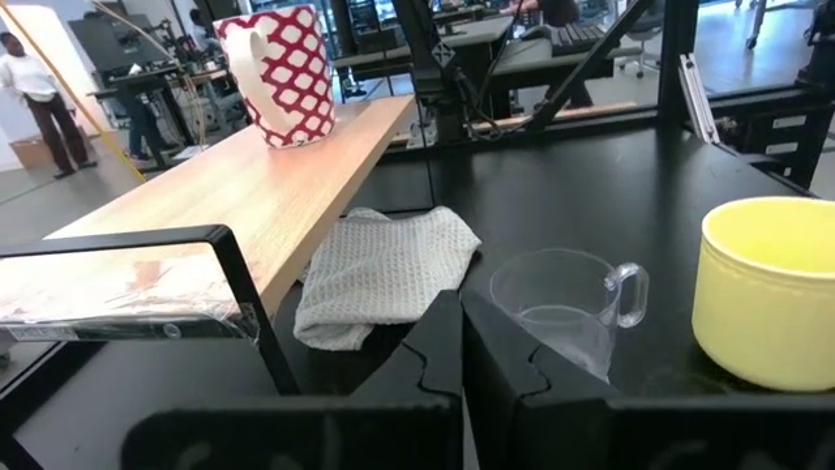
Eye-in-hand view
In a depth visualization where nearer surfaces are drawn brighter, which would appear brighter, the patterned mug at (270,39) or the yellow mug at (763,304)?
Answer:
the yellow mug
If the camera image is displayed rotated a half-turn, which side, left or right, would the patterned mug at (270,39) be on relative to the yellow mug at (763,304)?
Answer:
right
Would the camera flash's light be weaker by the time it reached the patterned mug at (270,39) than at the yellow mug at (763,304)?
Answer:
yes
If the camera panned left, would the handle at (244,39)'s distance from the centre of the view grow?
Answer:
no
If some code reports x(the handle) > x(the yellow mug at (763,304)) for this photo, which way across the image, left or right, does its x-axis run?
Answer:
left
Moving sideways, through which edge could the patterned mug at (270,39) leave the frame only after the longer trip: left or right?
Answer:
right
